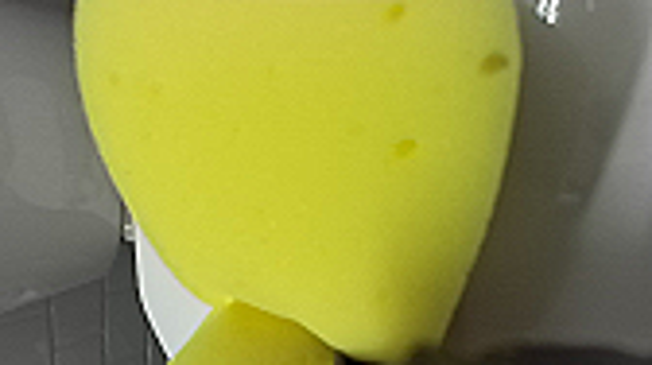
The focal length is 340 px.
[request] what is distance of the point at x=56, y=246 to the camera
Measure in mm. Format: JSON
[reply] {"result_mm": 401}
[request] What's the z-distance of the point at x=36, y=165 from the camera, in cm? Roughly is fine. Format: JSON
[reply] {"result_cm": 37}
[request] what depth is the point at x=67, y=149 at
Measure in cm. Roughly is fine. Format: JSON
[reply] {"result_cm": 39}
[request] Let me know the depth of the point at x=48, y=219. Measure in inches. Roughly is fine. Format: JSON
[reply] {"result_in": 15}
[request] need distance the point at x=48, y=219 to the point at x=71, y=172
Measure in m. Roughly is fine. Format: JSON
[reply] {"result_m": 0.06}
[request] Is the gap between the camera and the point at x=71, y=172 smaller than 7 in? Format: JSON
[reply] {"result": false}
